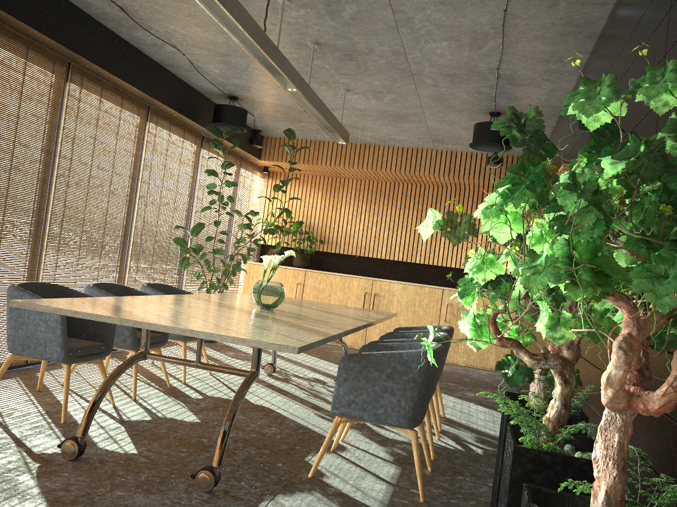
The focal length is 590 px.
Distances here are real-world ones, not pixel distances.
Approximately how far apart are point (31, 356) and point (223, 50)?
361cm

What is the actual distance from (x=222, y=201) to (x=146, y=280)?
5.88ft

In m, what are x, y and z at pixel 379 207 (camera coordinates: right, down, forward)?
(0.77, -0.85, 10.90)

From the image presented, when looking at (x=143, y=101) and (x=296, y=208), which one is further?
(x=296, y=208)

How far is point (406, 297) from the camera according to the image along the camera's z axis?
10.1 meters

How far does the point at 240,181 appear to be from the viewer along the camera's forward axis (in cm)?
1017

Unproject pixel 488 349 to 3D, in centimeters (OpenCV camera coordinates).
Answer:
(250, 160, 974)

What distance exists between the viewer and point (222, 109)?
778cm

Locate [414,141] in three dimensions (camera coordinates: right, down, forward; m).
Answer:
(1.19, -1.76, 9.23)

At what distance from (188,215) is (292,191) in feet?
10.2

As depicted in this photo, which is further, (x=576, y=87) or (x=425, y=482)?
(x=576, y=87)

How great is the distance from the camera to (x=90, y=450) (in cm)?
376

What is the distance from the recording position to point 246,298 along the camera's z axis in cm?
617

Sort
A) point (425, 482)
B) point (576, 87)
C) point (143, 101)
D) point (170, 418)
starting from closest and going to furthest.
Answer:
point (425, 482) → point (170, 418) → point (576, 87) → point (143, 101)

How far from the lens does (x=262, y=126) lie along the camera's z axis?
9537mm

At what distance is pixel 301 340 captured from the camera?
3373mm

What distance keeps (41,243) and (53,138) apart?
103cm

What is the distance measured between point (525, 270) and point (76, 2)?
5596mm

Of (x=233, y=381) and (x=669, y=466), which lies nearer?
(x=669, y=466)

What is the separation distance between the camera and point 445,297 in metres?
9.95

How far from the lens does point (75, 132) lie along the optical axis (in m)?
6.03

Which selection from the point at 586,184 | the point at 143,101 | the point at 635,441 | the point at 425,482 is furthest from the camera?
the point at 143,101

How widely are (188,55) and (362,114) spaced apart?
2521 mm
